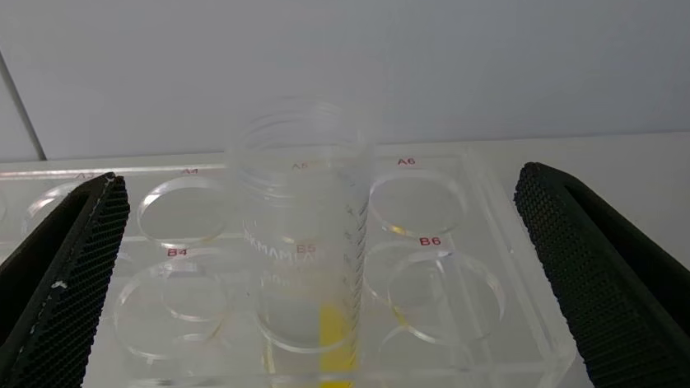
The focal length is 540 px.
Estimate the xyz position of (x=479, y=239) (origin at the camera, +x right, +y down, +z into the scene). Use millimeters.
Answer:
(61, 21, 258)

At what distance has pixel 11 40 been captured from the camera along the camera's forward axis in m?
0.242

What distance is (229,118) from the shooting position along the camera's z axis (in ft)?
0.942

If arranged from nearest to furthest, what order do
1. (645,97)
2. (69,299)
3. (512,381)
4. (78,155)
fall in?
(69,299), (512,381), (78,155), (645,97)

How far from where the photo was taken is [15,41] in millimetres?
242

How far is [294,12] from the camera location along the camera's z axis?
0.253 metres

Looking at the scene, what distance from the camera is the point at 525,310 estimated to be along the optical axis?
0.229 meters

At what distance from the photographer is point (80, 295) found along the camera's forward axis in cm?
9.2

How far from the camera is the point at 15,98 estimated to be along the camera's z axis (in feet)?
0.860

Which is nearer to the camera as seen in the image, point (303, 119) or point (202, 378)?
point (202, 378)

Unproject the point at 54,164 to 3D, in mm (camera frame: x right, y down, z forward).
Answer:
(-164, -17, 286)

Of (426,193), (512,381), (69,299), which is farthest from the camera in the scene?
(512,381)

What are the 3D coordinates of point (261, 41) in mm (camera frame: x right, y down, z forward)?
(-41, -74, 261)

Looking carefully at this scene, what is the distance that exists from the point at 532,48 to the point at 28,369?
0.890ft

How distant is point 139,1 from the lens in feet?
0.782

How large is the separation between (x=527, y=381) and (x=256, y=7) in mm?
195

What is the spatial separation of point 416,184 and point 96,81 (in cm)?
17.9

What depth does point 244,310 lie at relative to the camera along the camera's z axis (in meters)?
0.206

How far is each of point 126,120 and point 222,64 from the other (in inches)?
2.50

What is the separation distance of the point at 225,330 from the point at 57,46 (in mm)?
162

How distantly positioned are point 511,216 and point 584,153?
0.073 metres

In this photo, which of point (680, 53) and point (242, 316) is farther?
point (680, 53)
